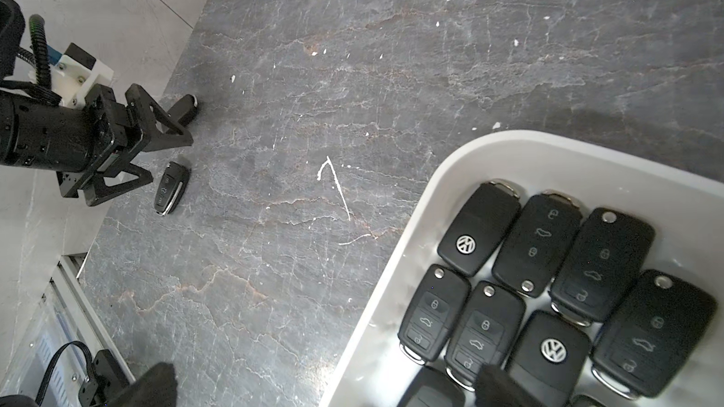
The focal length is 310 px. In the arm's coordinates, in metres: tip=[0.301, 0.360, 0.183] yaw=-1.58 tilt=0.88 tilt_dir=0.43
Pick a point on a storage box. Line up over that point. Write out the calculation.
Storage box: pixel (525, 154)
Where the gripper would land: (426, 337)
Offset right in the image ≈ 0.076 m
Offset up in the image ≈ 0.104 m
Image right, in the arm's axes = (cos(yaw), sin(yaw)) = (cos(-1.58), sin(-1.58)) = (-0.009, -1.000)
Image up, in the arm's axes = (-sin(yaw), cos(yaw)) = (1.000, -0.009)
Move = offset right * image right + offset up * image up = 0.076 * (-0.009, -1.000) + 0.104 * (1.000, -0.009) = (0.103, -0.077) m
New position = tip + move = (0.301, 0.360) + (0.103, -0.077) = (0.404, 0.283) m
Length of the move = sqrt(0.103^2 + (-0.077)^2) = 0.129 m
Lined up already (within 0.02 m)? 0.129 >= 0.02, so no
